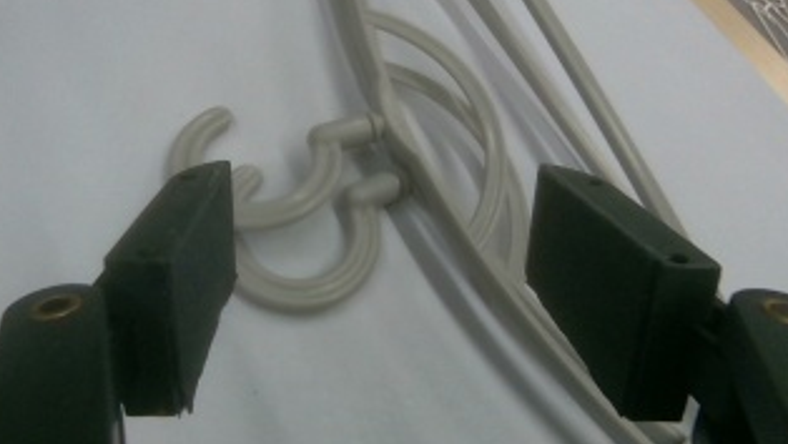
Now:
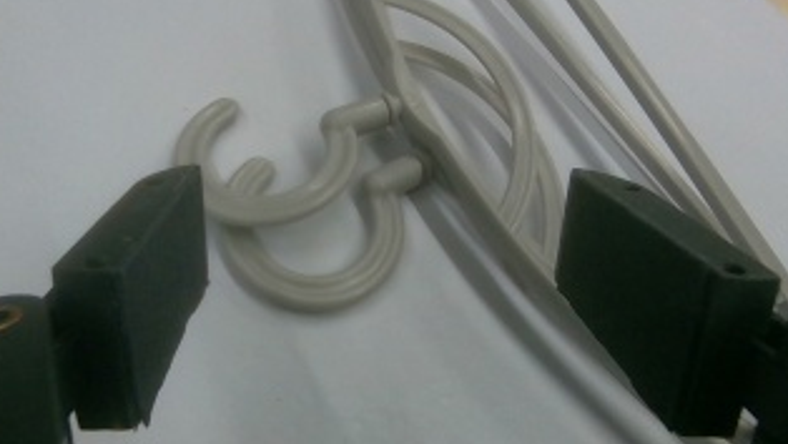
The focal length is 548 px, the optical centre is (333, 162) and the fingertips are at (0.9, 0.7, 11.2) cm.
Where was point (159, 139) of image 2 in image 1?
[154, 143]
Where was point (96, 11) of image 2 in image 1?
[100, 15]
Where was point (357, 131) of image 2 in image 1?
[342, 146]
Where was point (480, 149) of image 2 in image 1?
[455, 168]
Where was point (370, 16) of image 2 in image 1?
[360, 36]
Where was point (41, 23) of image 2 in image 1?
[46, 24]
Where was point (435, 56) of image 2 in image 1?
[418, 79]
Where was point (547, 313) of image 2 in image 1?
[506, 323]
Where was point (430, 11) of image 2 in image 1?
[417, 36]
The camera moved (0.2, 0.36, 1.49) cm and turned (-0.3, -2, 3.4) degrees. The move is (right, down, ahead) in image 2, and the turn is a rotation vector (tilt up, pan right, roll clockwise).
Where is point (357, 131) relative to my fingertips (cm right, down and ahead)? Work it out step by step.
Same point in image 1: (342, 146)
Lens distortion: small
With the camera's turn undone = (342, 146) rotated by (0.3, 2, -3.4) degrees = (360, 142)
Parallax in y = 142 - 131 = 11 px
Pixels from centre = 142 - 162 = -20 px
Depth = (focal length * move down - pixels from centre * move ahead) / parallax = (548 * 0.36 - (-20) * 1.49) / 11 = (197.28 - (-29.8)) / 11 = 227.08 / 11 = 20.6 cm
Right of the camera = (x - centre x) * depth / focal length = (357 - 333) * 20.6 / 548 = 0.9 cm
Down from the camera = (y - centre y) * depth / focal length = (131 - 162) * 20.6 / 548 = -1.2 cm
From the fingertips = (right, down, depth) - fingertips = (0.9, -1.2, 20.6) - (0.9, 0.7, 11.2) = (0.0, -1.9, 9.4) cm
Between the fingers? no
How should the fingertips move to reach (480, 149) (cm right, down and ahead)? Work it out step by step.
Same point in image 1: (455, 168)
Lens distortion: small
With the camera's turn undone = (455, 168) rotated by (0.3, 2, -3.4) degrees = (475, 157)
Parallax in y = 157 - 149 = 8 px, too small to triangulate
Estimated depth: about 23.4 cm
Right of the camera = (x - centre x) * depth / focal length = (480 - 333) * 23.4 / 548 = 6.3 cm
Down from the camera = (y - centre y) * depth / focal length = (149 - 162) * 23.4 / 548 = -0.6 cm
From the fingertips = (right, down, depth) - fingertips = (6.3, -0.6, 23.4) - (0.9, 0.7, 11.2) = (5.4, -1.3, 12.2) cm
Between the fingers? no
